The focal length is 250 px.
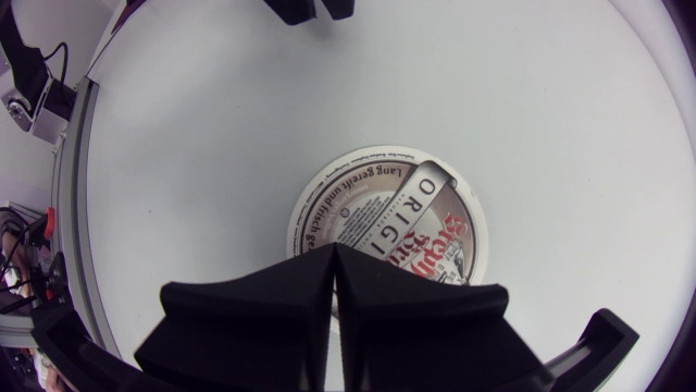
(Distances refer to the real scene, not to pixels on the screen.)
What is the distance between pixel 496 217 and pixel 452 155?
40 mm

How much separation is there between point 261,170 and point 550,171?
17.0 centimetres

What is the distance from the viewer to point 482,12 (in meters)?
0.137

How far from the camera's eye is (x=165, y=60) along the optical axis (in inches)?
7.30

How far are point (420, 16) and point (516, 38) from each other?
0.255 feet

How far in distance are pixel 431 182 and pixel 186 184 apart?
0.149 meters

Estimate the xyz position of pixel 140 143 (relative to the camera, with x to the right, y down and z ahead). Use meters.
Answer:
(-0.173, -0.035, 0.163)

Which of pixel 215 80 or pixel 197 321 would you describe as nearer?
pixel 197 321

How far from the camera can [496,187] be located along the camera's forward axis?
11.0 cm

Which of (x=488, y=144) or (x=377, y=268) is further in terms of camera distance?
(x=488, y=144)

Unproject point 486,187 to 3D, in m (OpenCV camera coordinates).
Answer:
(0.076, 0.002, 0.111)

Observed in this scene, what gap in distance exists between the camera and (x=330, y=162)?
0.421ft

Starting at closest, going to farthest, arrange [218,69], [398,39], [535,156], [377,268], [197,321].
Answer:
[197,321], [377,268], [535,156], [398,39], [218,69]

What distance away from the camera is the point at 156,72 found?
18.4 cm

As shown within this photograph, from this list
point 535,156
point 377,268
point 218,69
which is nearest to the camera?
point 377,268

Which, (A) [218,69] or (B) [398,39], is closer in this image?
(B) [398,39]

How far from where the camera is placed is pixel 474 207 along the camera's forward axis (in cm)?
11.0

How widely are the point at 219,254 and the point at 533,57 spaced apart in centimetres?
25.1

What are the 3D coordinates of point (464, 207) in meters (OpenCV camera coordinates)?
(0.062, 0.012, 0.111)

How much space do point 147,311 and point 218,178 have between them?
0.414ft

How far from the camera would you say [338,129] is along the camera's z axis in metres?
0.132

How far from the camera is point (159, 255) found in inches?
5.33

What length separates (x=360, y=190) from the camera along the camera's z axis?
0.400ft
